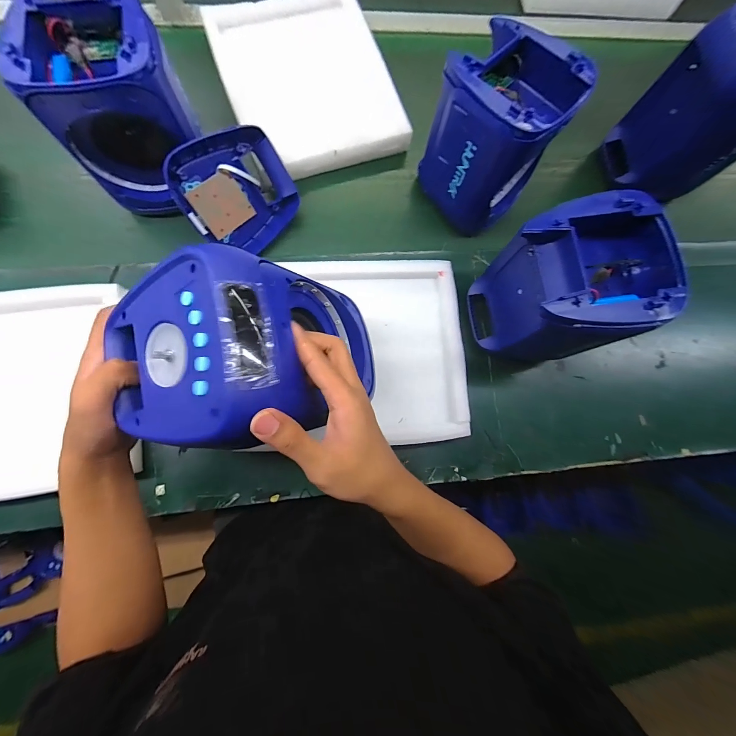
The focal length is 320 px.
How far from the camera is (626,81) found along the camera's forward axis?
756 millimetres

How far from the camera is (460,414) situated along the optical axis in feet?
1.66

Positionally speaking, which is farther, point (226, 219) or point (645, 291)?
point (226, 219)

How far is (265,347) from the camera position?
247mm

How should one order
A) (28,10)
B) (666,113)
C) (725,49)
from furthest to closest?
(666,113)
(725,49)
(28,10)

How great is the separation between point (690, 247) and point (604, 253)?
39.70 inches

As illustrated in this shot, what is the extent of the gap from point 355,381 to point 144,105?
0.45m

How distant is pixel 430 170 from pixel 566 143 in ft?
2.12

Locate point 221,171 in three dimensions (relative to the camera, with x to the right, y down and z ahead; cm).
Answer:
(-22.7, -30.5, 49.8)

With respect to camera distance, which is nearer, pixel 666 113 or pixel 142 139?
pixel 142 139

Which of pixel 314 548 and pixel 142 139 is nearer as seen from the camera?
pixel 314 548

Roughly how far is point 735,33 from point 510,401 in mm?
612

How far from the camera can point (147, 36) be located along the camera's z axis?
1.262 ft

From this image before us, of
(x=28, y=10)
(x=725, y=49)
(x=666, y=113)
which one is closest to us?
(x=28, y=10)

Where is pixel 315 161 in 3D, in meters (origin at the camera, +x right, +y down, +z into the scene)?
(-0.094, -0.374, 0.582)

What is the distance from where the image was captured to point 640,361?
0.61 m

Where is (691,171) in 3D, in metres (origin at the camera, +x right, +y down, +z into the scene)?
(0.587, -0.356, 0.585)

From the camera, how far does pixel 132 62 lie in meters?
0.37

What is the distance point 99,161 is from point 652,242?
0.77 m

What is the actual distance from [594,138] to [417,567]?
42.40 inches

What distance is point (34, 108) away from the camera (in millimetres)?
374

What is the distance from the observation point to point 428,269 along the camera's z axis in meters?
0.55

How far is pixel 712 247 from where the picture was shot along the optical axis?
1.00 m
